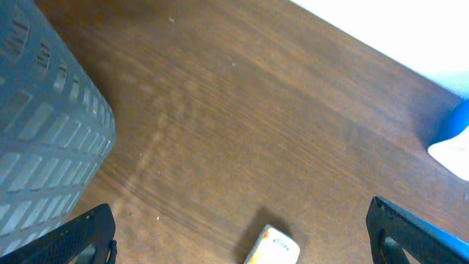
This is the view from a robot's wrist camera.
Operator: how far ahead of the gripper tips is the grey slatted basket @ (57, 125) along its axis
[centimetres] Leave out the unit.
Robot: 9.3
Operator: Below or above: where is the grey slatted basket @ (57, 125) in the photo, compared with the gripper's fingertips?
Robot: above
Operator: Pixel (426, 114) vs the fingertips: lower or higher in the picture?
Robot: higher
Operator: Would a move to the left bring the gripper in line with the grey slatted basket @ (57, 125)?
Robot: yes
